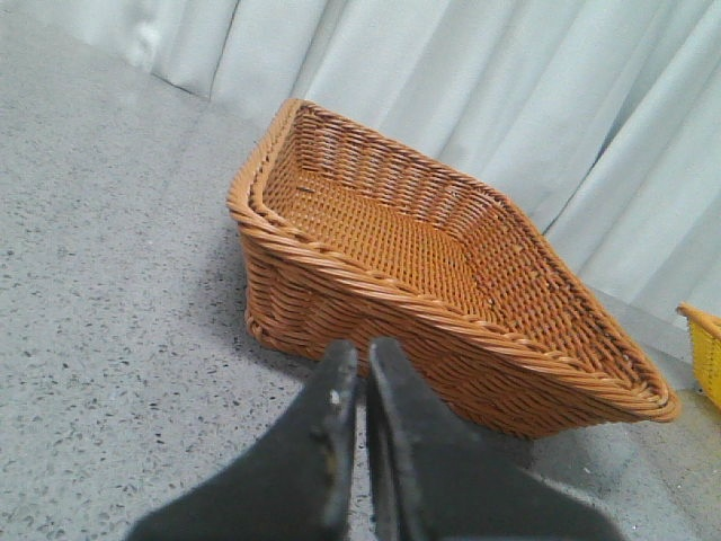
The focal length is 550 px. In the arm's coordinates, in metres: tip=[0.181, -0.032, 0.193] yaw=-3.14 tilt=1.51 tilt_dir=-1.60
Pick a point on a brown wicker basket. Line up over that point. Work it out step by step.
Brown wicker basket: at (439, 272)
Where the gripper would land: below the picture
Offset right in the picture ≈ 0.118 m
Offset up in the picture ≈ 0.309 m
Picture right, in the arm's axes = (cos(yaw), sin(yaw)) = (cos(-3.14), sin(-3.14)) = (-1.000, -0.002)
Picture up, in the arm's axes = (-sin(yaw), cos(yaw)) = (0.002, -1.000)
Move = offset right * picture right + offset up * picture up = 0.118 * (-1.000, -0.002) + 0.309 * (0.002, -1.000) = (-0.117, -0.309) m
New position = tip + move = (0.181, -0.032) + (-0.117, -0.309) = (0.064, -0.341) m
Length of the move = sqrt((-0.117)^2 + (-0.309)^2) = 0.330 m
Already lined up (within 0.02 m)? 0.330 >= 0.02, so no
